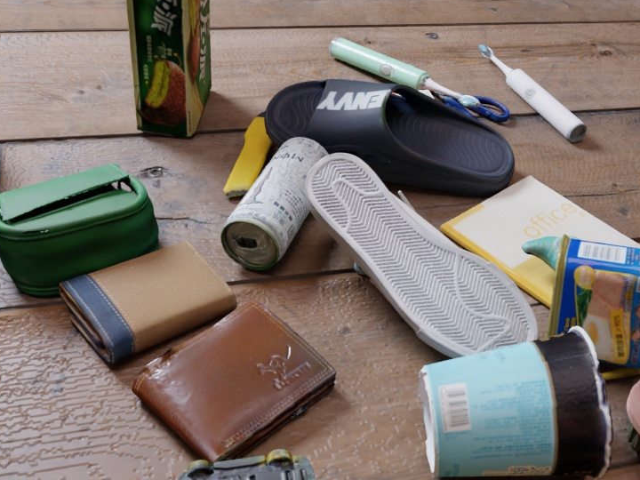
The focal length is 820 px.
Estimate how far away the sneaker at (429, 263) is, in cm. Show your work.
Edges: (314, 164), (535, 340)
True size parallel to the image plane ≈ 24.5 cm
Apparent size = sqrt((535 - 314)^2 + (340 - 164)^2) = 283 px
Depth = focal length * true size / apparent size = 820 * 24.5 / 283 = 71.0 cm
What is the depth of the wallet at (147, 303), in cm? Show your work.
Edges: (77, 330), (215, 271)
True size parallel to the image plane ≈ 12.3 cm
Apparent size = sqrt((215 - 77)^2 + (330 - 271)^2) = 150 px
Depth = focal length * true size / apparent size = 820 * 12.3 / 150 = 67.2 cm
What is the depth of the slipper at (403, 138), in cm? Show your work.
Edges: (271, 98), (512, 177)
True size parallel to the image plane ≈ 26.1 cm
Apparent size = sqrt((512 - 271)^2 + (177 - 98)^2) = 254 px
Depth = focal length * true size / apparent size = 820 * 26.1 / 254 = 84.3 cm
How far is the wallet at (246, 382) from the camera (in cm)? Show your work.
Edges: (169, 429), (299, 335)
True size parallel to the image plane ≈ 12.1 cm
Apparent size = sqrt((299 - 169)^2 + (429 - 335)^2) = 160 px
Depth = focal length * true size / apparent size = 820 * 12.1 / 160 = 62.0 cm
